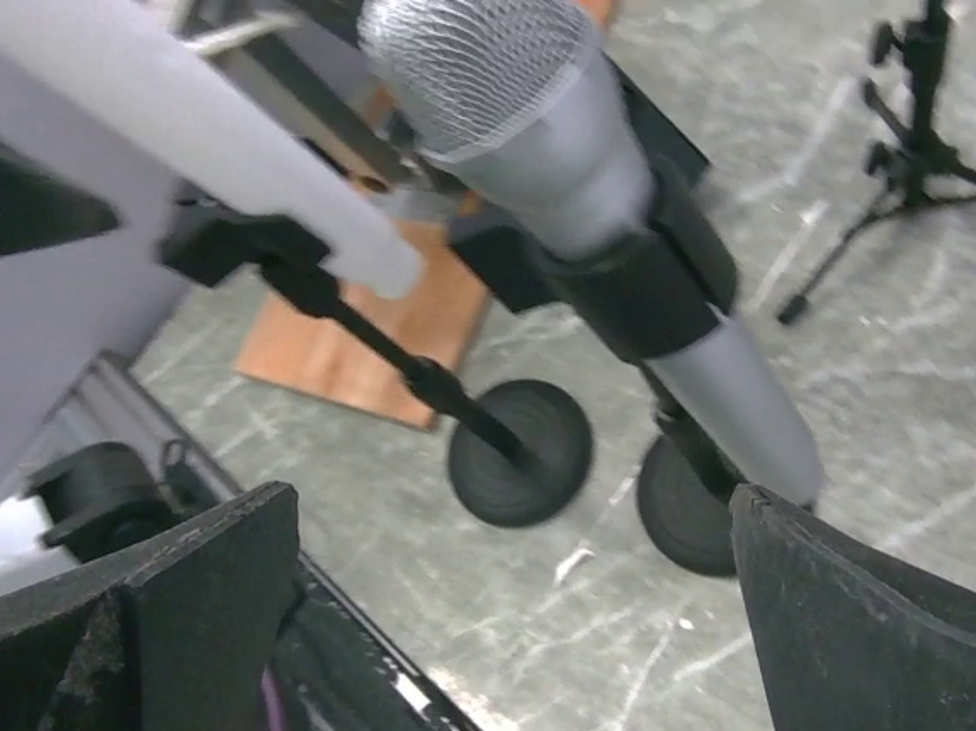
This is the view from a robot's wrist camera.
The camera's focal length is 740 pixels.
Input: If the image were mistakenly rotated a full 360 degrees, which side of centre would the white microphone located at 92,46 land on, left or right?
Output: left
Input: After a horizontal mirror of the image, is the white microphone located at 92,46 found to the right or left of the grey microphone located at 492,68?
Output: right
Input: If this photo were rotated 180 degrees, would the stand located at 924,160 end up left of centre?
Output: yes
